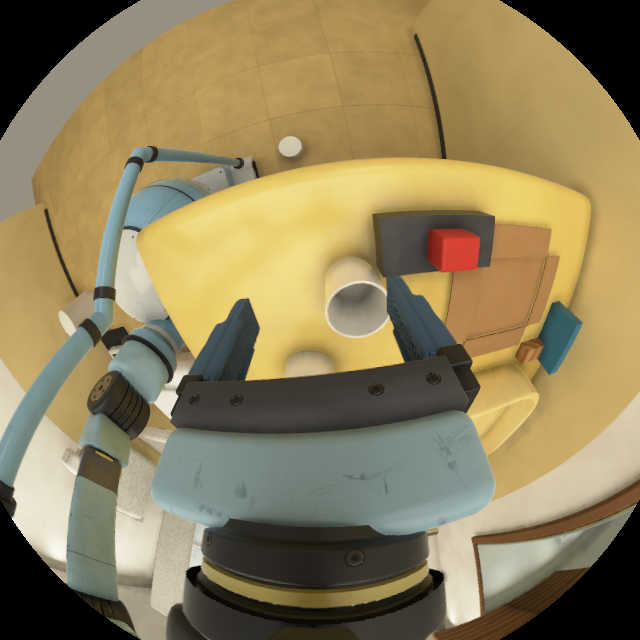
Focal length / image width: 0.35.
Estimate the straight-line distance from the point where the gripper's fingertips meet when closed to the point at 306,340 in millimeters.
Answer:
249

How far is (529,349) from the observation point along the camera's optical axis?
0.39m

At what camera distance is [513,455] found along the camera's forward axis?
1.816 ft

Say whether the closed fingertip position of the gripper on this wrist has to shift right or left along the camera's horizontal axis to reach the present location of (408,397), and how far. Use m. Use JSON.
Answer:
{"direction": "right", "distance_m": 0.025}

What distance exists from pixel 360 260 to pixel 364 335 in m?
0.10

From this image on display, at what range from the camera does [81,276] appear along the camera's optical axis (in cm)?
114.5

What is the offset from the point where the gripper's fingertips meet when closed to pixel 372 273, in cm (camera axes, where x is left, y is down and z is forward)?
(-6.6, -4.7, 11.3)

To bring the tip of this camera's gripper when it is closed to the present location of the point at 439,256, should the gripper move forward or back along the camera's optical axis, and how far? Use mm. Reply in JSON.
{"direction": "forward", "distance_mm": 71}

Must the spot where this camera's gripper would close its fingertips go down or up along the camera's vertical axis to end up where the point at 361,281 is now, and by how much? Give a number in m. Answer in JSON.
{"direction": "up", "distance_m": 0.030}

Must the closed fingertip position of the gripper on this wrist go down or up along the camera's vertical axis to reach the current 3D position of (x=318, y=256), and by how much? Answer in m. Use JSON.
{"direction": "up", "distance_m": 0.079}

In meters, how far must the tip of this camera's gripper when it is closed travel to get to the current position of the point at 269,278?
0.20

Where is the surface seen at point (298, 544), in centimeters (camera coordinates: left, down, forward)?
(0.4, 4.0, 2.5)

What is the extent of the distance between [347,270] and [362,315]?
0.07 metres

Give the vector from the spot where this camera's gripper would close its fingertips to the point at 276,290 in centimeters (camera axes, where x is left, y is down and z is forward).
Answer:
(6.7, -3.5, 18.5)

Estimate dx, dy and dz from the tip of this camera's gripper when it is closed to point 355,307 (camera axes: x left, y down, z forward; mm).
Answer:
(-54, -8, 176)

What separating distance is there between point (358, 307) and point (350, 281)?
0.10 m

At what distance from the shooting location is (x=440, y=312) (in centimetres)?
36.1

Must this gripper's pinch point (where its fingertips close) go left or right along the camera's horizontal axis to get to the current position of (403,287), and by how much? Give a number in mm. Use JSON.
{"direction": "right", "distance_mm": 50}

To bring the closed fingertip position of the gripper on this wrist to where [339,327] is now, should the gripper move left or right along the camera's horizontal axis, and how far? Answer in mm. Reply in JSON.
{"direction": "right", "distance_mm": 26}

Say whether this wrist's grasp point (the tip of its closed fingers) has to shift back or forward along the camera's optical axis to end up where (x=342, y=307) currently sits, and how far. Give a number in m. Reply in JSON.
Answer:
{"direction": "forward", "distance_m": 0.173}
